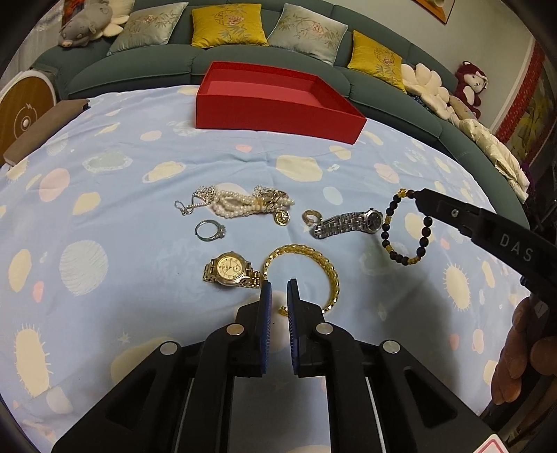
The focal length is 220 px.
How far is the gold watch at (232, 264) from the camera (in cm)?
14.2
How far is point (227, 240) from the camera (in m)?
0.16
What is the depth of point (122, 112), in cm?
23.3
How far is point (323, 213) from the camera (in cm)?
20.0
